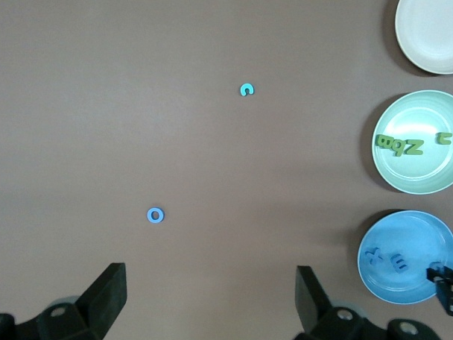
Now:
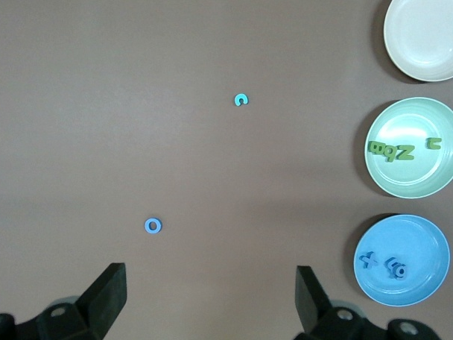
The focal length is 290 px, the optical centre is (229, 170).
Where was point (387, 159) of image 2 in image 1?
[395, 154]
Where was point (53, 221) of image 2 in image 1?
[56, 208]
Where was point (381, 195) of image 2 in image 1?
[387, 190]
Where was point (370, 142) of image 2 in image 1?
[378, 136]
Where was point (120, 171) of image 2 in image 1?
[123, 160]
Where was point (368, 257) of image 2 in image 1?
[372, 253]
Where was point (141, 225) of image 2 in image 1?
[144, 215]
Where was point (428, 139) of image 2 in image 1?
[438, 134]
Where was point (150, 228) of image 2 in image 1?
[153, 217]
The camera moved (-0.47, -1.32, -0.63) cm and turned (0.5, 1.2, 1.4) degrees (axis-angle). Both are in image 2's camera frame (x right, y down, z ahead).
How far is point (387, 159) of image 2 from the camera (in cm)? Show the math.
Match in image 1: (395, 154)
Lens distortion: small
Without the rotation = (395, 154) rotated by (-0.5, -1.2, -1.4) degrees = (387, 153)
Parallax in y = 153 - 159 = -6 px, too small to triangulate
Depth by eye ≈ 58.0 cm
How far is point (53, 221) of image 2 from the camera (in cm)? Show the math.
Match in image 1: (56, 208)
Lens distortion: small
Without the rotation = (56, 208) rotated by (-0.5, -1.2, -1.4) degrees = (48, 215)
Parallax in y = 215 - 221 = -6 px, too small to triangulate
Depth by eye ≈ 59.5 cm
